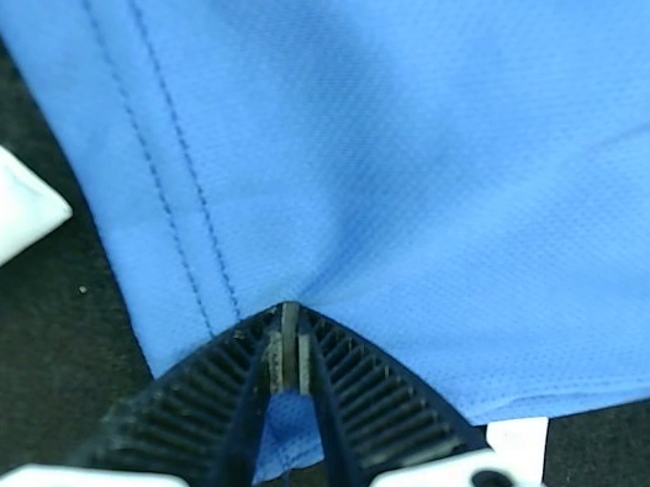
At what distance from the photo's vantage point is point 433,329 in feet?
0.445

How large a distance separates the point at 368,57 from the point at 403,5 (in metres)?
0.012

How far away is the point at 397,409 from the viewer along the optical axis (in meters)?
0.094

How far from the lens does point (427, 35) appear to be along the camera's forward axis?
11.3 centimetres

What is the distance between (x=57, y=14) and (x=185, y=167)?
1.52 inches

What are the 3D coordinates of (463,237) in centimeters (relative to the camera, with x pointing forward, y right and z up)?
(12.8, 3.2, 0.1)

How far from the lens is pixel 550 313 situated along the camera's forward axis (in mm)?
137

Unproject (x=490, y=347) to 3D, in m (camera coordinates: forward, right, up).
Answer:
(0.139, 0.041, -0.025)

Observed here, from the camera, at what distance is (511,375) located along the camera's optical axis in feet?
0.460

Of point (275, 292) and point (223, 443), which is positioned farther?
point (275, 292)

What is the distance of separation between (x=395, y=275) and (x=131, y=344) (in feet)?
0.237

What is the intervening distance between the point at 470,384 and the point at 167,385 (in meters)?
0.076

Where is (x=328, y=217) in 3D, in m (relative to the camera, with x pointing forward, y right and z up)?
(0.126, 0.001, 0.006)

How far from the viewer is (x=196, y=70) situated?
116 millimetres

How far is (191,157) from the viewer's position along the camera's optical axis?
119mm

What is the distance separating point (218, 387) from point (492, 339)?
0.071m

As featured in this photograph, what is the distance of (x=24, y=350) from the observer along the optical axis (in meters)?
0.149

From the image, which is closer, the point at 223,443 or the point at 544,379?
the point at 223,443

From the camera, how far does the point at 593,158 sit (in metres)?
0.125

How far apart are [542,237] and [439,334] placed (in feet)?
0.109

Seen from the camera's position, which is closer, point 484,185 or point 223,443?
point 223,443
